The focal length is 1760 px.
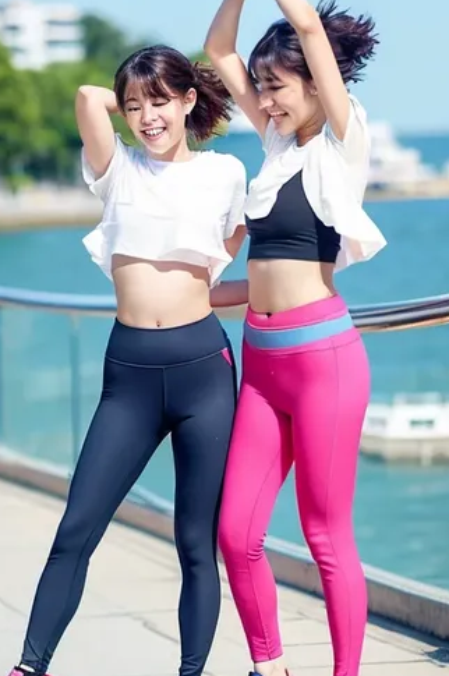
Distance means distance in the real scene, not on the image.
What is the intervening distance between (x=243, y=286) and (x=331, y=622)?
0.87 meters

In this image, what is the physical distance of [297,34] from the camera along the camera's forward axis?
4.10m

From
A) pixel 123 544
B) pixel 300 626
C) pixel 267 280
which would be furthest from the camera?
pixel 123 544

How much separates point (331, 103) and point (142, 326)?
29.3 inches

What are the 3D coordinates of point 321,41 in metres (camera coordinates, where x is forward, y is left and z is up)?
(4.04, -0.22, 0.68)

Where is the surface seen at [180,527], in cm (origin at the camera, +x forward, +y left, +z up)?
(439, 11, -47)

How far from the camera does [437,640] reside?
5263 mm

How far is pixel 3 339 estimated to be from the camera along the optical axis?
9.45 meters

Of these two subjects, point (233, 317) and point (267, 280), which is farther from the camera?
point (233, 317)

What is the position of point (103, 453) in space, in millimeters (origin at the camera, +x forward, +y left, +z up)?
(4366, 299, -287)

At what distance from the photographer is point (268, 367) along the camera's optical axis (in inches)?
166

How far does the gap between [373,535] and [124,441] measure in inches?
746

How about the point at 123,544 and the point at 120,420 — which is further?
the point at 123,544

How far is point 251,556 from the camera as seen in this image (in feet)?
14.1

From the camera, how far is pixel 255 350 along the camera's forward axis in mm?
4231

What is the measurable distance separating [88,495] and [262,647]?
0.57 metres

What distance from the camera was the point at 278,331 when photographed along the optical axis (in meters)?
4.18

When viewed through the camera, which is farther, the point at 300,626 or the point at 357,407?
the point at 300,626

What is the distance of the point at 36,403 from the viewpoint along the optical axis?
9.33 meters

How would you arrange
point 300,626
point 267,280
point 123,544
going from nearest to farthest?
point 267,280 → point 300,626 → point 123,544

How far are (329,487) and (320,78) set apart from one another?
3.19 ft

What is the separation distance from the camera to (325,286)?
4181mm

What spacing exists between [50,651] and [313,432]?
866 millimetres
